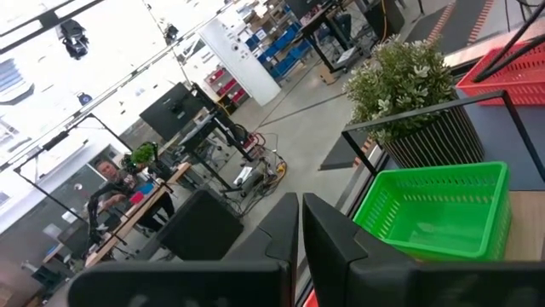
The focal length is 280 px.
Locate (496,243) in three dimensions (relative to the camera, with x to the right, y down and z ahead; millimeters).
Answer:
(205, 81, 253)

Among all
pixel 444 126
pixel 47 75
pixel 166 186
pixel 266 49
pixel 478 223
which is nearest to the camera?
pixel 478 223

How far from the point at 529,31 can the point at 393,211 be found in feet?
1.83

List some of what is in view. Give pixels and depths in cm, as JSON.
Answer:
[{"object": "seated person", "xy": [106, 168], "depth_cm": 351.9}]

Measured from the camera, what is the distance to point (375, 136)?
1.412 ft

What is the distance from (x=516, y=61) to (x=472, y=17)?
103.48 inches

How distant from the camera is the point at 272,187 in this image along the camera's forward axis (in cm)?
296.2

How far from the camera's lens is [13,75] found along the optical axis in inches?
127.66

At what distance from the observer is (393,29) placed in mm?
3567

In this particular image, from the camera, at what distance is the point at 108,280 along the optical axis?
34 millimetres

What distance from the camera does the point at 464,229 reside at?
1.060ft

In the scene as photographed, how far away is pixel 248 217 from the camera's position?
281.5cm

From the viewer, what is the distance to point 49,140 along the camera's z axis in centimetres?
336.1

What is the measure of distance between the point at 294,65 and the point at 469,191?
525.9cm

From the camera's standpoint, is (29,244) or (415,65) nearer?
(415,65)

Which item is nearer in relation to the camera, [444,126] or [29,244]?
[444,126]

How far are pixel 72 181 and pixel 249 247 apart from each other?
4132mm

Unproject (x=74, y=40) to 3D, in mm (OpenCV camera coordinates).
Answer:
(-2633, -1516, 3583)
